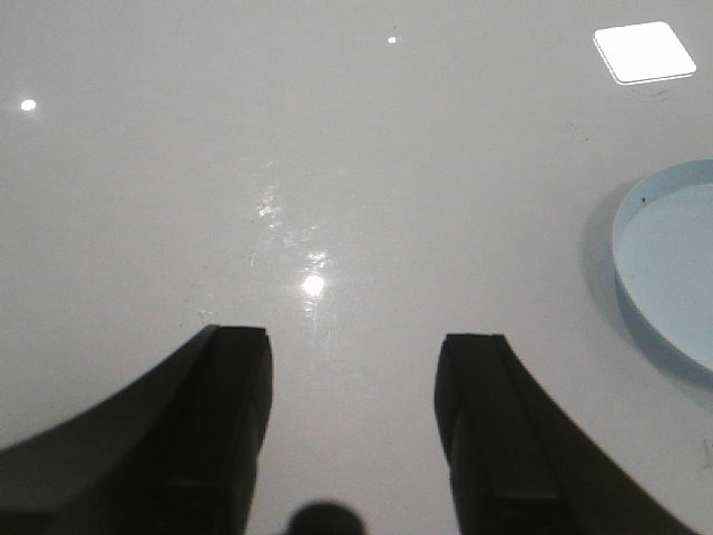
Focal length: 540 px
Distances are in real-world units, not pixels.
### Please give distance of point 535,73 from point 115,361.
43.3 centimetres

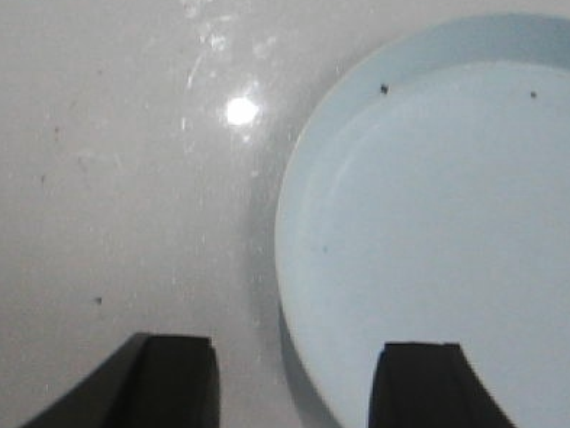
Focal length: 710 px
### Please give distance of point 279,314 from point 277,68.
10.2 centimetres

